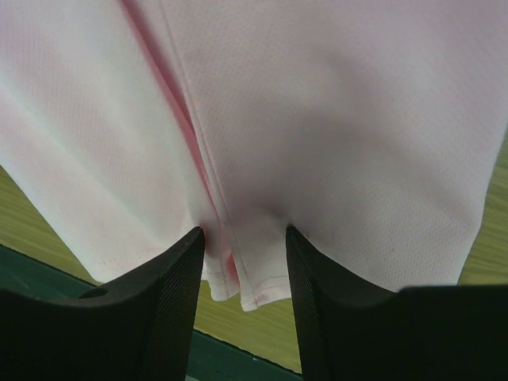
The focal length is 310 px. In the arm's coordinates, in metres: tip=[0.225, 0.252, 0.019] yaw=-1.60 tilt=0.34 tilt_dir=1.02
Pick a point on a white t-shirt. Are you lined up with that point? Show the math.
White t-shirt: at (344, 121)
Spot straight below the gripper: (249, 219)
Offset right in the picture ≈ 0.036 m
Offset up in the picture ≈ 0.056 m
Picture right, in the arm's axes = (cos(yaw), sin(yaw)) = (cos(-1.60), sin(-1.60)) = (-0.029, -1.000)
Picture up, in the arm's axes = (-sin(yaw), cos(yaw)) = (1.000, -0.029)
Move = offset right × picture right + offset up × picture up = 0.036 × (-0.029, -1.000) + 0.056 × (1.000, -0.029) = (0.055, -0.038) m
New position = tip + move = (0.225, 0.252) + (0.055, -0.038) = (0.280, 0.214) m
Length of the move = √(0.055² + (-0.038)²) = 0.067 m
Lined up (within 0.02 m)? 0.067 ≥ 0.02, so no
